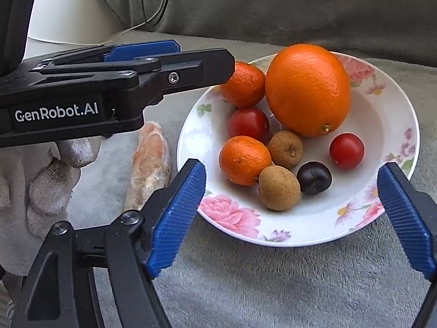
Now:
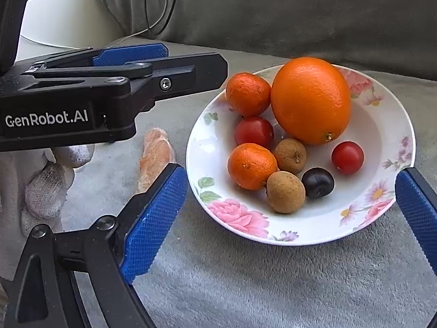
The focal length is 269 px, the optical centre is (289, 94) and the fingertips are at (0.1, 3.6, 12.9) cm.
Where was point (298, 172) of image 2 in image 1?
[294, 166]
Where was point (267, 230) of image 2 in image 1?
[258, 229]
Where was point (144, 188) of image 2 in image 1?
[137, 182]
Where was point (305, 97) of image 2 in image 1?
[299, 86]
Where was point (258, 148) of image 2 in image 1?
[251, 141]
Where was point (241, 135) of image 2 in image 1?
[235, 127]
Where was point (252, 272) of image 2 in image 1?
[243, 273]
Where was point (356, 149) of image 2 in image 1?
[356, 141]
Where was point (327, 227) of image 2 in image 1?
[321, 227]
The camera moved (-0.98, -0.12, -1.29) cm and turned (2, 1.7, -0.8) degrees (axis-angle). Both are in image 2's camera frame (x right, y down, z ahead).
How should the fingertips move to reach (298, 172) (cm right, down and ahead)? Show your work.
In image 1: (294, 166)
Lens distortion: small
Corrected for the turn = (294, 166) rotated by (-2, -1.7, 0.8) degrees = (285, 176)
Shift in x = 285 - 298 = -13 px
Pixels from centre = 285 - 289 = -4 px
Depth = (focal length · move right - pixels from centre · move ahead) / shift = (269 · (-0.98) - (-4) · (-1.29)) / (-13) = (-263.62 - 5.16) / (-13) = -268.78 / (-13) = 20.7 cm
Right of the camera ≈ 0.8 cm
Down from the camera ≈ 6.2 cm
From the fingertips = (right, down, depth) - fingertips = (0.8, 6.2, 20.7) - (0.1, 3.6, 12.9) = (0.7, 2.6, 7.8) cm
Between the fingers? no
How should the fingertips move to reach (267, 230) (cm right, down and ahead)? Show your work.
In image 1: (258, 229)
Lens distortion: large, but it has little effect on this depth
Corrected for the turn = (258, 229) rotated by (-2, -1.7, 0.8) degrees = (247, 241)
Shift in x = 247 - 267 = -20 px
Pixels from centre = 247 - 289 = -42 px
Depth = (focal length · move right - pixels from centre · move ahead) / shift = (269 · (-0.98) - (-42) · (-1.29)) / (-20) = (-263.62 - 54.18) / (-20) = -317.8 / (-20) = 15.9 cm
Right of the camera ≈ -1.4 cm
Down from the camera ≈ 8.9 cm
From the fingertips = (right, down, depth) - fingertips = (-1.4, 8.9, 15.9) - (0.1, 3.6, 12.9) = (-1.5, 5.3, 3.0) cm
Between the fingers? no
